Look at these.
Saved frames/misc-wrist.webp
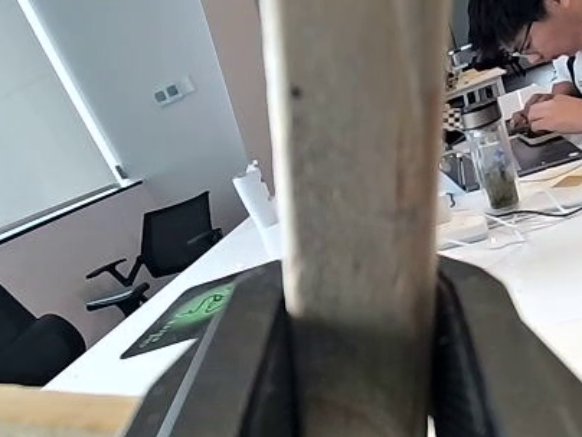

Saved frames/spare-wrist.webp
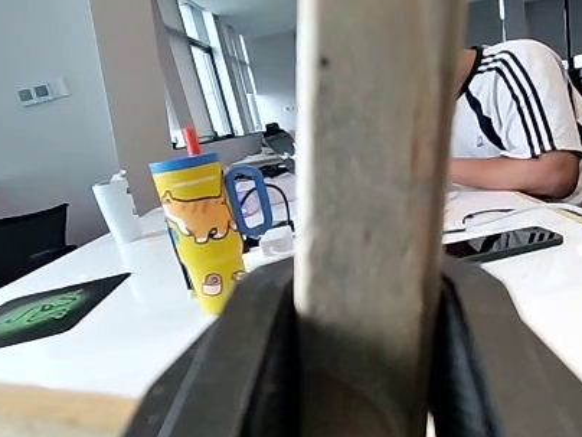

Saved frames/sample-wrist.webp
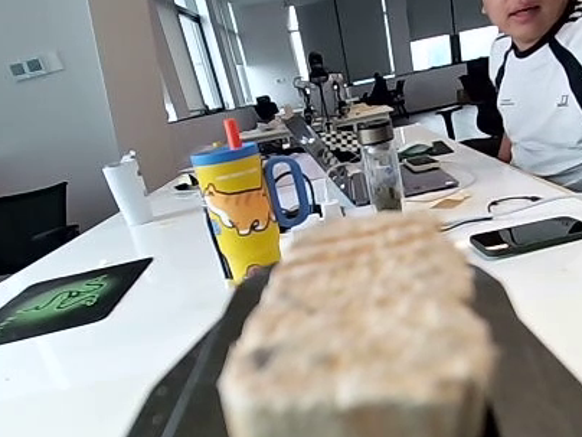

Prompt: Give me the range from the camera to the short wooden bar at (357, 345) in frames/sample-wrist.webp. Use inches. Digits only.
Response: 2.4

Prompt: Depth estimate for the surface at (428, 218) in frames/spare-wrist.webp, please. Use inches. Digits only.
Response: 2.5

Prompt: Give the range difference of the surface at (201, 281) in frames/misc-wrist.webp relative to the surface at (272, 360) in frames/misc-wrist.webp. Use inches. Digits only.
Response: 41.0

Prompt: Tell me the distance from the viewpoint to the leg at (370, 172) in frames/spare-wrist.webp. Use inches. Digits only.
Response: 2.5

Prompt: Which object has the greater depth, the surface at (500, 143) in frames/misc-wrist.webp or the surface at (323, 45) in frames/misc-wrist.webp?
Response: surface at (500, 143) in frames/misc-wrist.webp

